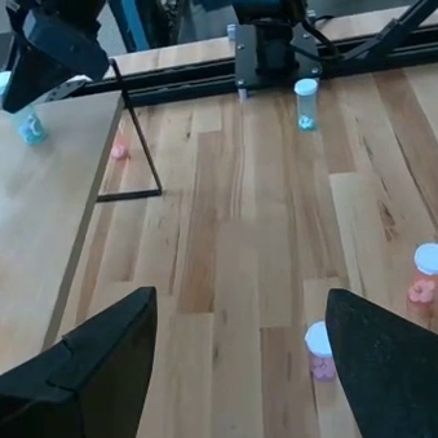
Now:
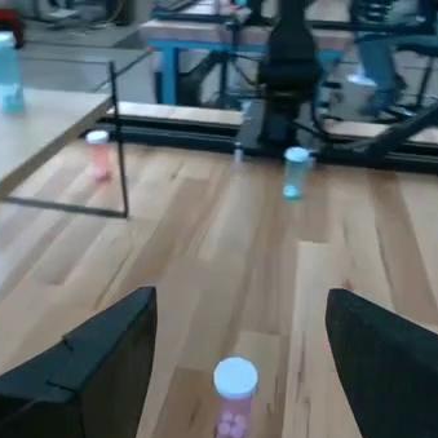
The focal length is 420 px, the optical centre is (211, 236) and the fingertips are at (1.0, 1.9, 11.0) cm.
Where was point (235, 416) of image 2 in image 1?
[324, 361]
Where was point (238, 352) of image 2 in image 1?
[307, 303]
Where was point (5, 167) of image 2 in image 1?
[72, 212]
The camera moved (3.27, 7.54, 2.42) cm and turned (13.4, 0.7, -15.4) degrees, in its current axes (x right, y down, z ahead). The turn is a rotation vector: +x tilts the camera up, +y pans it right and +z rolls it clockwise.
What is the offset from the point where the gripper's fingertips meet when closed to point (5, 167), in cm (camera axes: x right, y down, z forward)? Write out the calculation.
Match in image 1: (72, 212)
Lens distortion: small
With the camera's turn undone = (72, 212) rotated by (-13.4, -0.7, 15.4) degrees = (64, 272)
Shift in y = 272 - 167 = 105 px
Pixels from centre = 272 - 236 = 36 px
Depth = (focal length * move down - pixels from centre * move ahead) / shift = (420 * 7.54 - 36 * 2.42) / 105 = (3166.8 - 87.12) / 105 = 3079.68 / 105 = 29.3 cm
Right of the camera: about -14.5 cm
Down from the camera: about -4.9 cm
From the fingertips = (right, down, depth) - fingertips = (-14.5, -4.9, 29.3) - (1.0, 1.9, 11.0) = (-15.5, -6.8, 18.3) cm
Would the fingertips close on that exact spot? no
